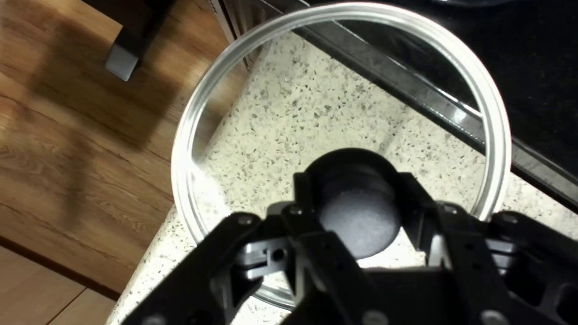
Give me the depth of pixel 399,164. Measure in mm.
It's about 291 mm away.
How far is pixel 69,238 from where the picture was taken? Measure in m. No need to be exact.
About 1.13 m.
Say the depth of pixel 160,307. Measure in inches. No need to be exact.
Estimated at 3 in.
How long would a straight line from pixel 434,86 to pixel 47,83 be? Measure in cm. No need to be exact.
Somewhere around 121 cm.
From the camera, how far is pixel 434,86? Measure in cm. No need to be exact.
Pixel 434,86 sits about 23 cm away.
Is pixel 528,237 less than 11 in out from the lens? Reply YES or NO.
YES
